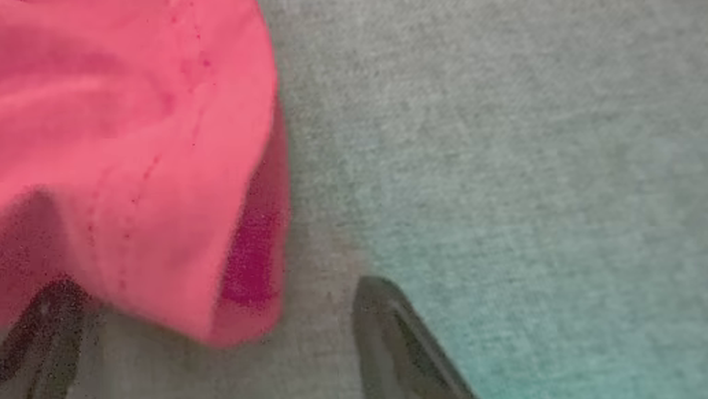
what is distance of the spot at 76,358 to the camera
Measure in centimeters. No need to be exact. 9 centimeters.
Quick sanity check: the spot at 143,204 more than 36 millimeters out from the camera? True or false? True.
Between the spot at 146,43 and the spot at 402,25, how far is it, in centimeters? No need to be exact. 5 centimeters.
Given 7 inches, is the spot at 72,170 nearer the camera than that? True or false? True.
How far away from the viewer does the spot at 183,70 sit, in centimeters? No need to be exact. 12 centimeters.
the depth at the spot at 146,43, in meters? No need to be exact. 0.13 meters.
